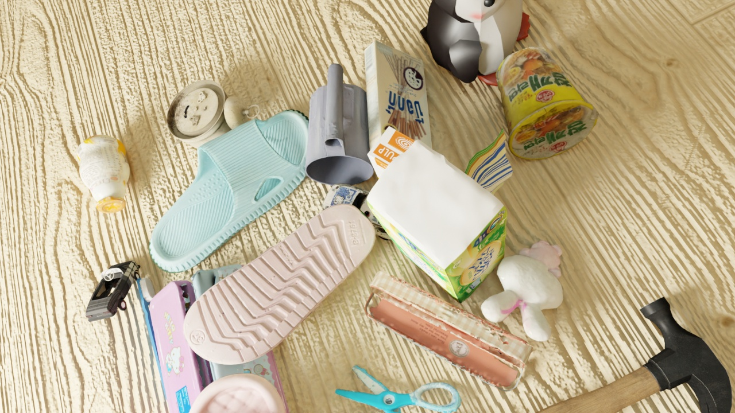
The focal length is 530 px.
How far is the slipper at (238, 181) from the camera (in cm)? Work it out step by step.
Edge pixels: (149, 243), (308, 123)
True span parallel to the image plane ≈ 25.7 cm
Apparent span = √((308 − 149)² + (243 − 123)²) = 199 px
Distance = focal length × true span ÷ apparent span = 530 × 25.7 ÷ 199 = 68.4 cm
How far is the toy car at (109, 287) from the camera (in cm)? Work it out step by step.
Edge pixels: (126, 261), (101, 319)
True span parallel to the image plane ≈ 7.9 cm
Apparent span = √((126 − 101)² + (319 − 261)²) = 63 px
Distance = focal length × true span ÷ apparent span = 530 × 7.9 ÷ 63 = 66.5 cm
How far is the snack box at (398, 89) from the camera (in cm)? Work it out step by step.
Edge pixels: (368, 46), (373, 147)
True span parallel to the image plane ≈ 12.7 cm
Apparent span = √((373 − 368)² + (147 − 46)²) = 101 px
Distance = focal length × true span ÷ apparent span = 530 × 12.7 ÷ 101 = 66.6 cm
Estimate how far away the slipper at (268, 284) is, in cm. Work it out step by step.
Edge pixels: (192, 349), (373, 225)
True span parallel to the image plane ≈ 25.2 cm
Apparent span = √((373 − 192)² + (349 − 225)²) = 219 px
Distance = focal length × true span ÷ apparent span = 530 × 25.2 ÷ 219 = 61.0 cm
